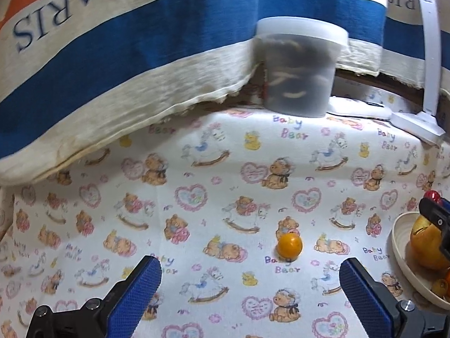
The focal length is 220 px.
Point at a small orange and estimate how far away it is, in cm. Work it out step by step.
Position in the image: (289, 246)
Opposite edges: (285, 258), (294, 233)
Span in the image = √((294 - 285)² + (258 - 233)²) = 27 px
Physical span ≈ 2.9 cm
Depth = focal length × physical span / span in the image = 220 × 2.9 / 27 = 23.6 cm
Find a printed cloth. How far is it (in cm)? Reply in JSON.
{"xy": [241, 331], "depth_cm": 16.0}
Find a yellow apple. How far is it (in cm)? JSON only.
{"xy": [424, 238], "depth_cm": 18.9}
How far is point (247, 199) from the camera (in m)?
0.24
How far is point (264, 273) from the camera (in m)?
0.22
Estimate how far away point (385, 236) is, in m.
0.27
